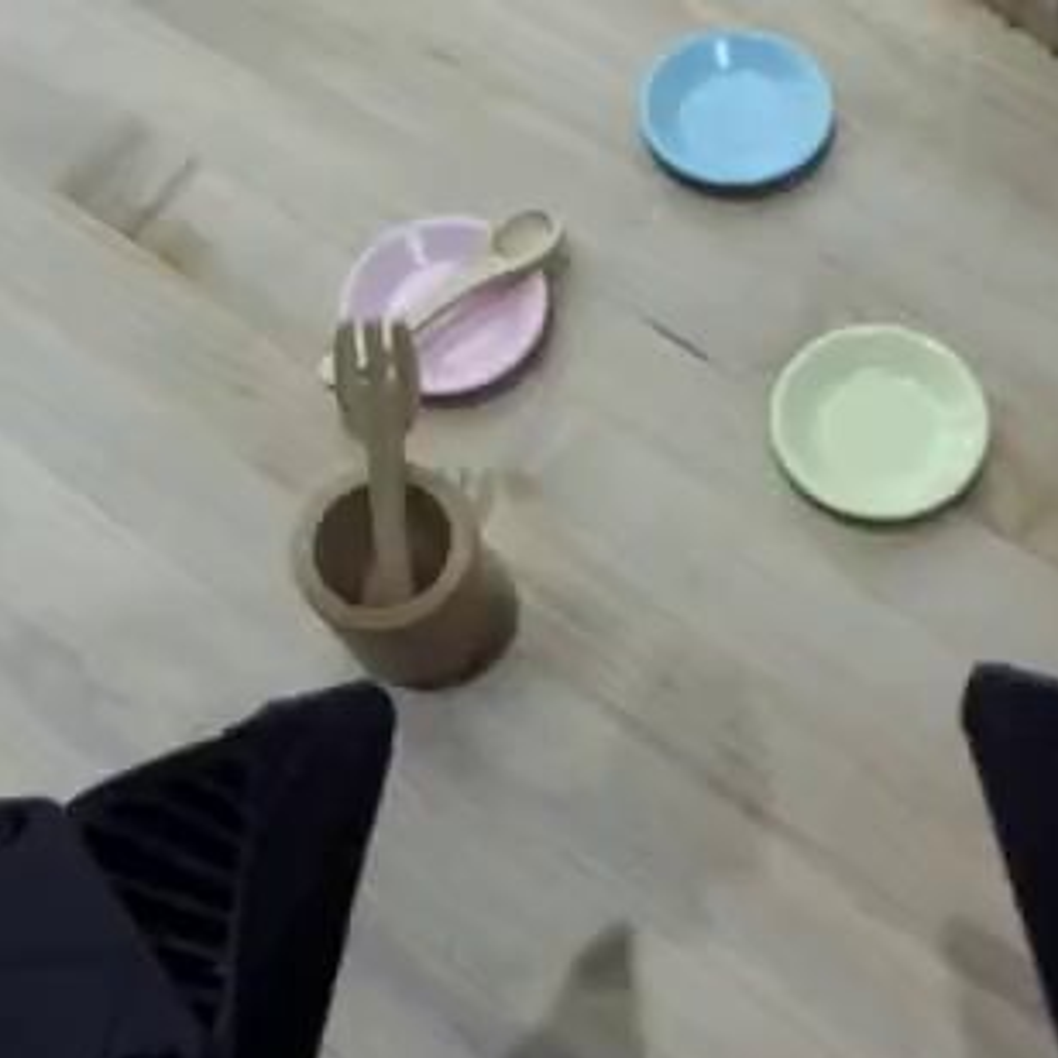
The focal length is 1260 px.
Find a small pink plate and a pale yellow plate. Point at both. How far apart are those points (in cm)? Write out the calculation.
Small pink plate: pixel (482, 345), depth ≈ 47.8 cm
Pale yellow plate: pixel (877, 424), depth ≈ 46.4 cm
Offset across the image ≈ 15.2 cm
Depth offset = 47.8 − 46.4 = 1.4 cm
Distance = √(offset across the image² + depth offset²) = √(15.2² + 1.4²) = 15.3 cm
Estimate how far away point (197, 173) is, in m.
0.516
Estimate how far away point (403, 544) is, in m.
0.418
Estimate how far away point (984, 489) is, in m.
0.458
